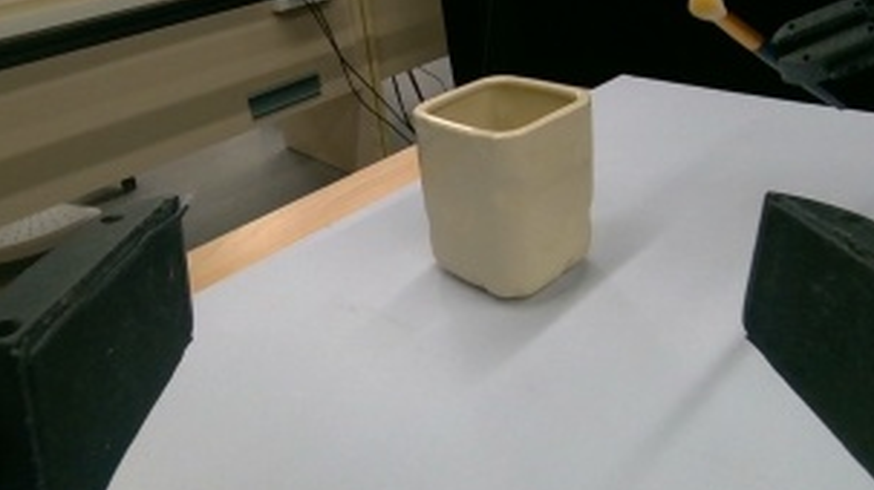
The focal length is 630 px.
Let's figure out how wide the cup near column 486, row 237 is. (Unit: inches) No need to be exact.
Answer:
4
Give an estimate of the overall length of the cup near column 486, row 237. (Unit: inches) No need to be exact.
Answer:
5
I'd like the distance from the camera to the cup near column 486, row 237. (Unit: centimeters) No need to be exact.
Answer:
34
